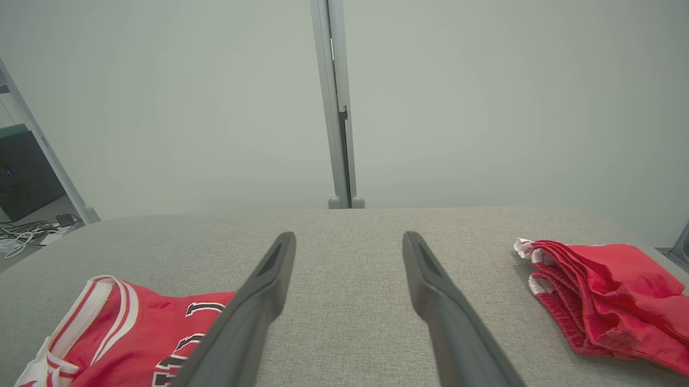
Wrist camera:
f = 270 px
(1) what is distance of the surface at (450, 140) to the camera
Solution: 70.0 centimetres
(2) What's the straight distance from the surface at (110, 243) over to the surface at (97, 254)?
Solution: 3.6 centimetres
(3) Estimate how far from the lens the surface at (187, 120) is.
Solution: 78.3 centimetres
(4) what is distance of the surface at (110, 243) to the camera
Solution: 47.4 centimetres
